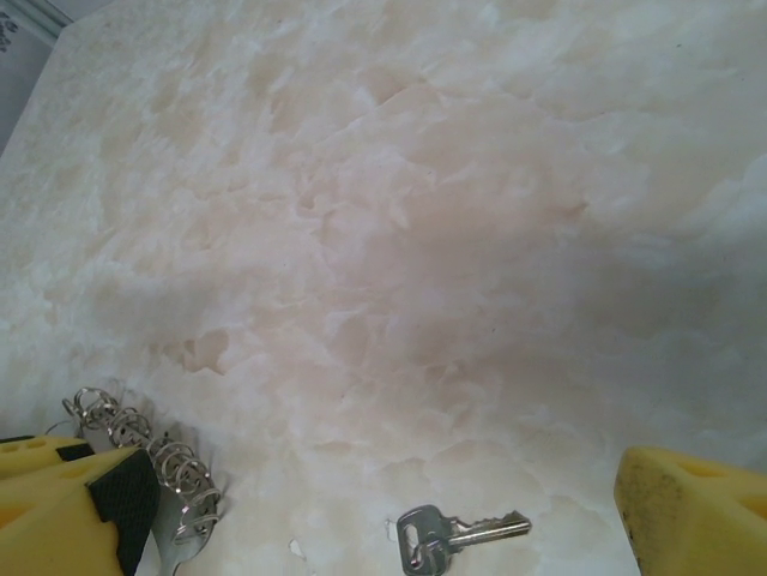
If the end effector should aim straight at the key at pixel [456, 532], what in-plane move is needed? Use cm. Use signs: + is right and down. (2.7, 8.9)
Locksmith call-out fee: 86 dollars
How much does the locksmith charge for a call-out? The locksmith's call-out fee is 86 dollars.
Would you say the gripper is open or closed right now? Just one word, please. Open
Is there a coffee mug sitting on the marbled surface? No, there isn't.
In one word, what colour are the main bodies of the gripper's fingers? Yellow
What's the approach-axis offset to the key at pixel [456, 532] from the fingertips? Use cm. 5.4
